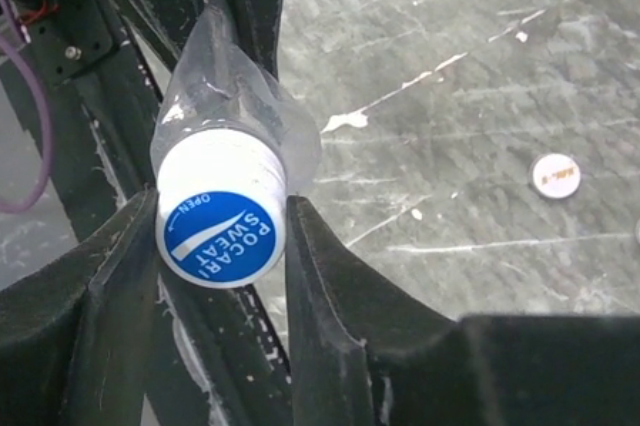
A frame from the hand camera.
[request] Estimate the straight-line distance from the gripper tips to the bottle at (x=237, y=133).
[a] 0.3 in [b] 0.2 in [c] 0.7 in [d] 0.1 in
[reply] [c]
[request] What is the current distance between the fingertips and the white cap at (x=220, y=225)?
[a] 4.7 in [b] 1.3 in [c] 2.4 in [d] 0.7 in
[reply] [d]
